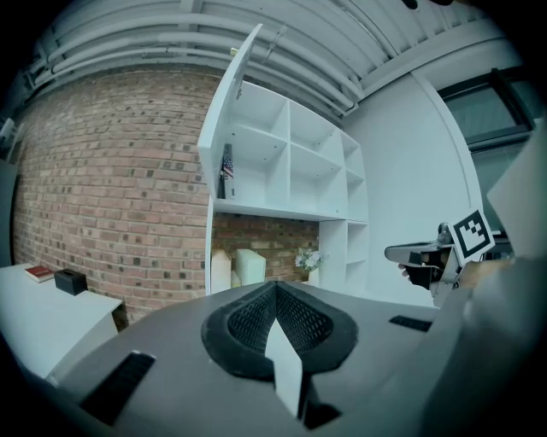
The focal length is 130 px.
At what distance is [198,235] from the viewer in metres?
0.62

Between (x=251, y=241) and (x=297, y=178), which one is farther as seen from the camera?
(x=297, y=178)

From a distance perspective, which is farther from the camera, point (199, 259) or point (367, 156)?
point (367, 156)

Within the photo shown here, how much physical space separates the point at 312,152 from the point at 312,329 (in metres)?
0.69

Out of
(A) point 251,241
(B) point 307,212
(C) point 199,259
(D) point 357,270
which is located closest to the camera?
(B) point 307,212

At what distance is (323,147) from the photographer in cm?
86.1

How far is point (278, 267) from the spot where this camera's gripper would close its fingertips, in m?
0.75

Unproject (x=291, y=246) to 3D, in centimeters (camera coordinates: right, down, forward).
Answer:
(10.5, 19.3, 86.6)

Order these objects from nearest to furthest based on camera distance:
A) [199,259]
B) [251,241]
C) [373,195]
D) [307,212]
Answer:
[307,212] → [199,259] → [251,241] → [373,195]

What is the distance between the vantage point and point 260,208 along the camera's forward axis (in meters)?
0.47

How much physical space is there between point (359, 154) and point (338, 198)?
0.52 m

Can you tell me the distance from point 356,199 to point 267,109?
882 millimetres

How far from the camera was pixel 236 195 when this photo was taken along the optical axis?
2.152ft

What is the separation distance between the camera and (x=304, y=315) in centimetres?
7.1

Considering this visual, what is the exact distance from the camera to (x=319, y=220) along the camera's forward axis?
0.83 metres

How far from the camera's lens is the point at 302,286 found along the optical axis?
0.326 feet

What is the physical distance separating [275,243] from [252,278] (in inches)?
16.26

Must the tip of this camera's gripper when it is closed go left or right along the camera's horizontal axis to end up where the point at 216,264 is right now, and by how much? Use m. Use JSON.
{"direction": "left", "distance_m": 0.190}

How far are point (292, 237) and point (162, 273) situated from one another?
802mm

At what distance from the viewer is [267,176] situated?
0.71 m

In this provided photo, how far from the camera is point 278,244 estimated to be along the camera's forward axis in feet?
2.69

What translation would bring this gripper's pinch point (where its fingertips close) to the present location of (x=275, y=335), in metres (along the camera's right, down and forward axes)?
(-0.008, 0.406, 0.294)

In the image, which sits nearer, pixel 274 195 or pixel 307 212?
pixel 307 212

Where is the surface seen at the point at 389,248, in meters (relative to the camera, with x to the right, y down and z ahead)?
(0.208, 0.057, 0.189)

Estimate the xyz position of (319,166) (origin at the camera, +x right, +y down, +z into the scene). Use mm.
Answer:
(267, -315, 742)

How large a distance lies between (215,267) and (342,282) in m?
0.69

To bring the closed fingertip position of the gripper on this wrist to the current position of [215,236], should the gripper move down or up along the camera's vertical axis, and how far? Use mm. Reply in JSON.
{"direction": "down", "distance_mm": 48}
